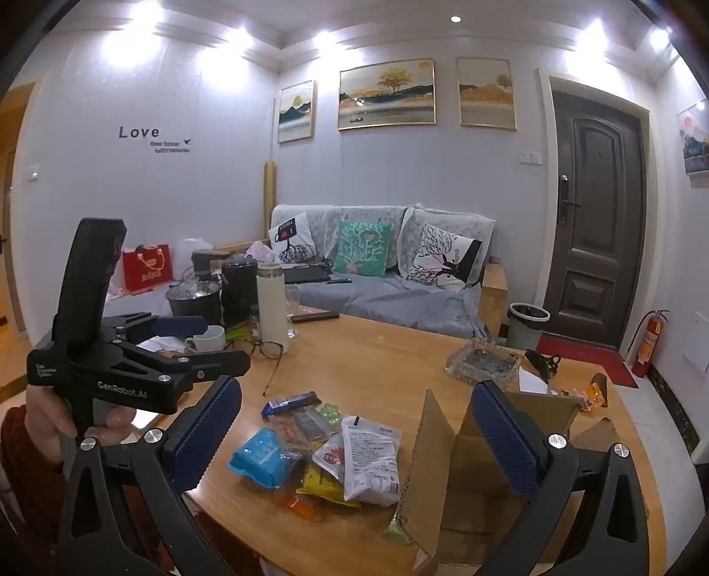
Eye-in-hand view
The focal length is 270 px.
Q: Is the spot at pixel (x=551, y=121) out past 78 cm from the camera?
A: yes
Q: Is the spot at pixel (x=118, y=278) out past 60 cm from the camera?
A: yes
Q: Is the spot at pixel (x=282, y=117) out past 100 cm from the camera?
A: yes
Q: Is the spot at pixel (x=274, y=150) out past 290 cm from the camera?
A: no
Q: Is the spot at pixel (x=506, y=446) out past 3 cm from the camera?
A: yes
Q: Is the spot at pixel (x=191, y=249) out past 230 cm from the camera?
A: no
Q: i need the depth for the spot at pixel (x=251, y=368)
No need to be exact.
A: about 57 cm
